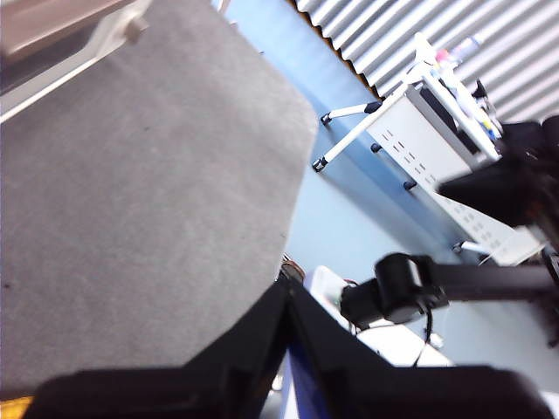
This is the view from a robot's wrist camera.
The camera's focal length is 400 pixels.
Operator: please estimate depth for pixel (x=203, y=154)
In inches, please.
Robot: That's 21.1 in.
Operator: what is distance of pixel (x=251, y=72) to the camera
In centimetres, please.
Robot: The depth is 71.1 cm.
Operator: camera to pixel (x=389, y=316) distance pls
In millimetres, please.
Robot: Its depth is about 546 mm.
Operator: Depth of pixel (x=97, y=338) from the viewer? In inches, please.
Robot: 13.7 in or so.
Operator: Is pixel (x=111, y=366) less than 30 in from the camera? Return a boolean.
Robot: true
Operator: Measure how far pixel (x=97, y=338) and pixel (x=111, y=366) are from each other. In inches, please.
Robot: About 1.1 in, straight-line.
